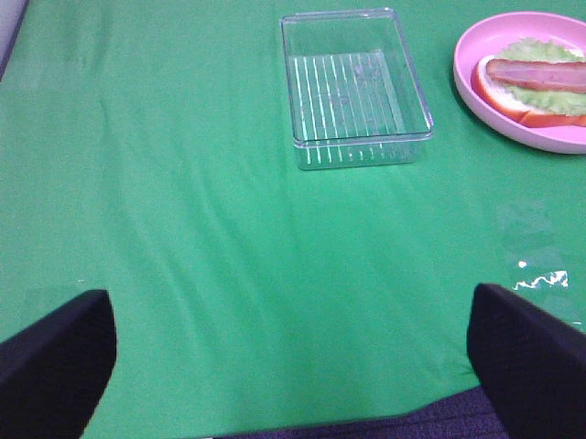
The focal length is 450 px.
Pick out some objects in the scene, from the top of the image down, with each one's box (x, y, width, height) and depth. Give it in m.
clear plastic container: [281, 8, 152, 162], 0.514 m
pink plate: [453, 12, 133, 142], 0.549 m
sandwich: [471, 38, 115, 90], 0.484 m

